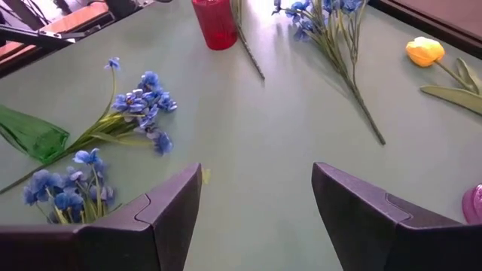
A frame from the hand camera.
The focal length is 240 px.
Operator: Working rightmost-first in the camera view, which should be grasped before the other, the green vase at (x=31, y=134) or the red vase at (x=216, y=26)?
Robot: the red vase
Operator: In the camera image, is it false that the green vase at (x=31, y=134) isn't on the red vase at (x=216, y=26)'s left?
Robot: yes
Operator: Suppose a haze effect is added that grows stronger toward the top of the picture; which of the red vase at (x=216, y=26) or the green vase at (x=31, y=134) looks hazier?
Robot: the red vase
